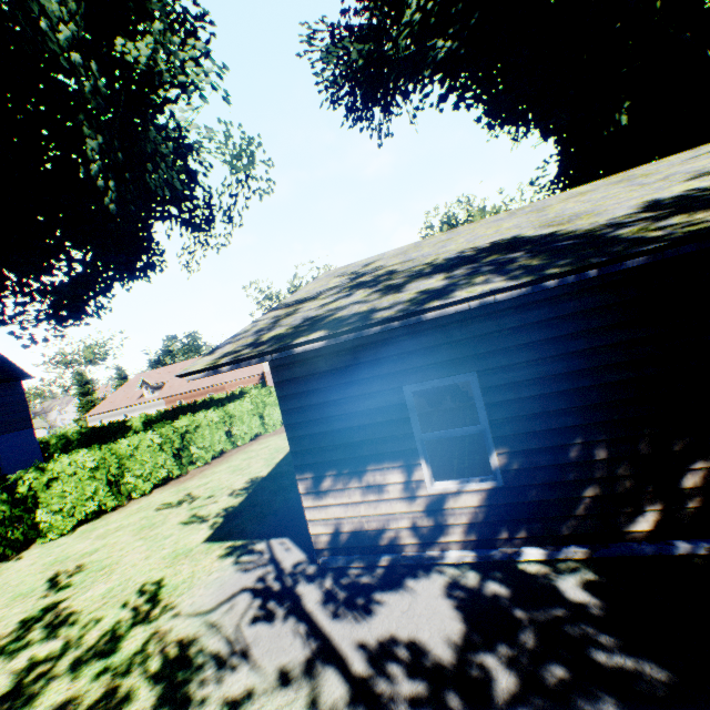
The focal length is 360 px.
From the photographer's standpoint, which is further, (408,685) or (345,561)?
(345,561)

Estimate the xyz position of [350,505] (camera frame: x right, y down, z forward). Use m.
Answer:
(-0.08, 2.37, 5.59)

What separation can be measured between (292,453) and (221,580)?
8.85ft

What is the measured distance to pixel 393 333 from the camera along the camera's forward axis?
16.9ft

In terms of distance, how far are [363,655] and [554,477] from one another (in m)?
3.14

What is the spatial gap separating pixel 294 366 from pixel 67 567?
8.04 m

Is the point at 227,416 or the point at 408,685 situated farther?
the point at 227,416

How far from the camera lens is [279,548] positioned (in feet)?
22.4

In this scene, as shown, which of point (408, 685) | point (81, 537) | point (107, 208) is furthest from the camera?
point (107, 208)

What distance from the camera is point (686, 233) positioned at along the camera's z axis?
10.0 ft

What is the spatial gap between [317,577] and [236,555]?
88.0 inches

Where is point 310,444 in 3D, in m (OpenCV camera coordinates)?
(-0.72, 1.44, 5.71)

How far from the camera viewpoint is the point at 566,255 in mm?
3668

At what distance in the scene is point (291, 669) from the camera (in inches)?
159

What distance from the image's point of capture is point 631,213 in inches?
173

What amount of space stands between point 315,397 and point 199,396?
146 ft

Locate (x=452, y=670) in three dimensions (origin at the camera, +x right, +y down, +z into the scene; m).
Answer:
(0.97, 3.16, 3.55)

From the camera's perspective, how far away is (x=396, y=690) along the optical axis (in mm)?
3488

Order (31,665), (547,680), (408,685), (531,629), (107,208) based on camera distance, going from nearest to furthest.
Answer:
(547,680), (408,685), (531,629), (31,665), (107,208)

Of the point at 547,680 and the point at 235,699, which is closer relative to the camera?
the point at 547,680

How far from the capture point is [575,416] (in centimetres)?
451

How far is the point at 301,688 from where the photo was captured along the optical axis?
3.76 m

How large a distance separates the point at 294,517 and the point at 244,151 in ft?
58.5
